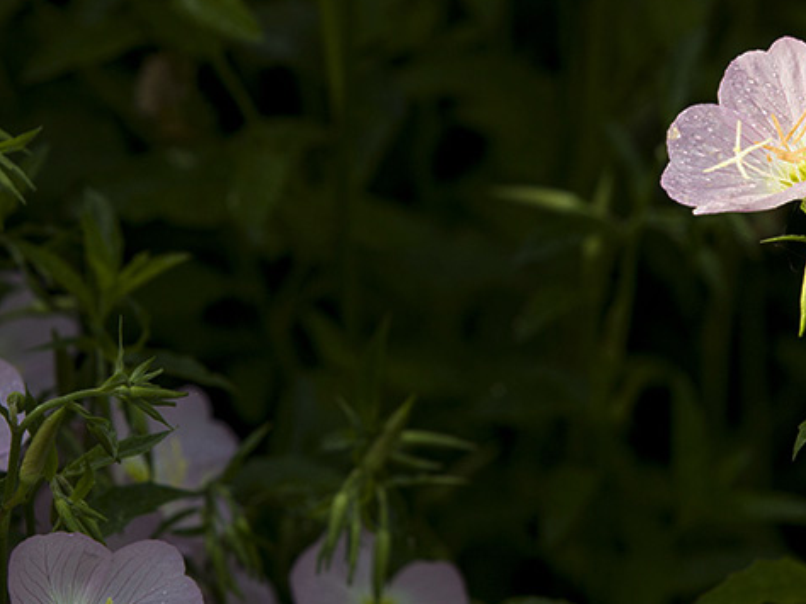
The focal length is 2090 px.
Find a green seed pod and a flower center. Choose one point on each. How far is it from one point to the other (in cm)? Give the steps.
Green seed pod: pixel (43, 451), depth: about 51.8 cm
Flower center: pixel (777, 153), depth: about 54.9 cm
Gap across the image: about 20.0 cm
Depth gap = 54.9 - 51.8 = 3.1 cm
Total distance = sqrt(gap across the image^2 + depth gap^2) = sqrt(20.0^2 + 3.1^2) = 20.2 cm
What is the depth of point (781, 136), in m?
0.549
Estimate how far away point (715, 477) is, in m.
0.792
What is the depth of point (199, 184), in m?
0.799
